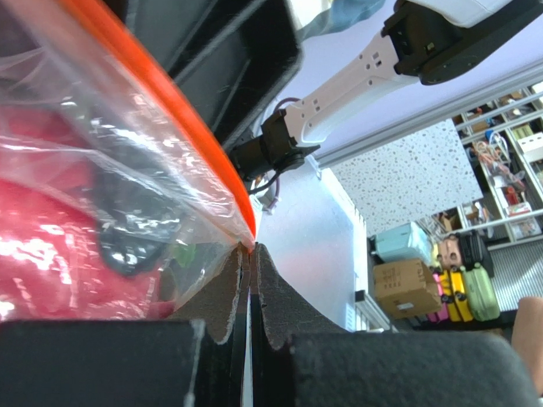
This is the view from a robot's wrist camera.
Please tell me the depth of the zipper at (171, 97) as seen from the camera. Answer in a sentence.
The camera's distance to the zipper at (171, 97) comes out to 0.11 metres.
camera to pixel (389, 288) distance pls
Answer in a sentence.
Looking through the camera, pixel (389, 288) is about 2.95 metres away.
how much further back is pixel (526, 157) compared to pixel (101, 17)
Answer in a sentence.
Pixel (526, 157) is farther from the camera than pixel (101, 17) by 3.97 metres.
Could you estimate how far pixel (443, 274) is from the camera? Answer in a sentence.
The depth at pixel (443, 274) is 3.43 metres.
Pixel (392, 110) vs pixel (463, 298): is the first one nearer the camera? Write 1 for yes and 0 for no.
1
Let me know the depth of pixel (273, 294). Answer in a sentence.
Pixel (273, 294) is at a depth of 0.09 metres.
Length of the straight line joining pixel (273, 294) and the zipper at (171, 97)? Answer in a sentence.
The distance from pixel (273, 294) to the zipper at (171, 97) is 0.06 metres.
